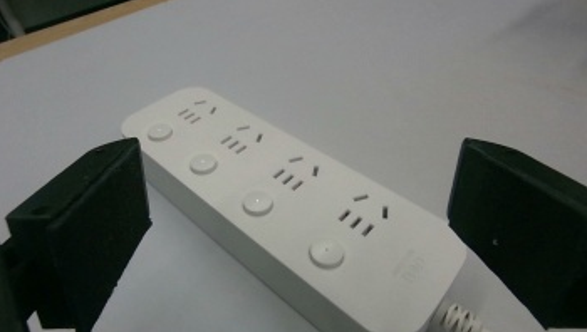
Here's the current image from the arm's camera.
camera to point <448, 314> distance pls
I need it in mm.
It's 147 mm away.
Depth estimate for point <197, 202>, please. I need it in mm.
It's roughly 185 mm from the lens.
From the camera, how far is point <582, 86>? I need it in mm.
Estimated at 315 mm.
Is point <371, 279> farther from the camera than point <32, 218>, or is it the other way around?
Point <371, 279>, I'd say.
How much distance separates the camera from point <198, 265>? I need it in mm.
About 185 mm.
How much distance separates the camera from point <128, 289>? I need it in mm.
It's roughly 174 mm from the lens.
